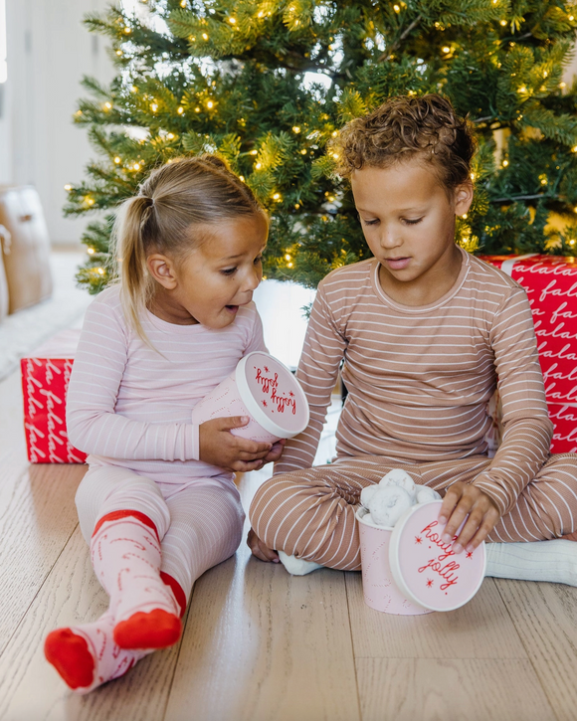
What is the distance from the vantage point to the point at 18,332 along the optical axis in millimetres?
2555

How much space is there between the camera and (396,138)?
107cm

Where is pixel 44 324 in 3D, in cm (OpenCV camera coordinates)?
(-86, -13, 268)

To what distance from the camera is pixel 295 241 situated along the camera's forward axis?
4.85 feet

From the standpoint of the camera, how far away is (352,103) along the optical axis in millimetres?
1295

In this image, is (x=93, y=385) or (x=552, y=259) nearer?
(x=93, y=385)

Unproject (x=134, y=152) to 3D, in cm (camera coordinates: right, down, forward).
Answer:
(-30, -40, 148)

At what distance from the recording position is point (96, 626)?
0.77m

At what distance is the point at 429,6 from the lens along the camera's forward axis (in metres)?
1.31

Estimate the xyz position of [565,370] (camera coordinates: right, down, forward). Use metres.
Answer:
(0.48, 0.02, 1.32)

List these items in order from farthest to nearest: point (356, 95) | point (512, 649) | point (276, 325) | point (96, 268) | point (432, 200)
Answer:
point (276, 325), point (96, 268), point (356, 95), point (432, 200), point (512, 649)

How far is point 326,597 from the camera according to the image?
101cm

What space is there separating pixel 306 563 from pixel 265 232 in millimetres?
483

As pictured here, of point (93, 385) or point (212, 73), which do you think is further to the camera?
point (212, 73)

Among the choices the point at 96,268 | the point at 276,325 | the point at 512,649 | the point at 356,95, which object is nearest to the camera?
the point at 512,649

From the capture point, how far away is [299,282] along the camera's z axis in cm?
146

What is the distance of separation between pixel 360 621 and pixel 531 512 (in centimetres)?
28

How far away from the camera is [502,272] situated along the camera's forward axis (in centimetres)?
117

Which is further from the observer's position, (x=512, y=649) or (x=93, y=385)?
(x=93, y=385)

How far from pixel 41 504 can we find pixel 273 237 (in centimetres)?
65

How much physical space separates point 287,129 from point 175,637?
1.04m

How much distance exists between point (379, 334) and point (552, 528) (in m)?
0.37

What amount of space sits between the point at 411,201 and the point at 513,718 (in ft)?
2.14
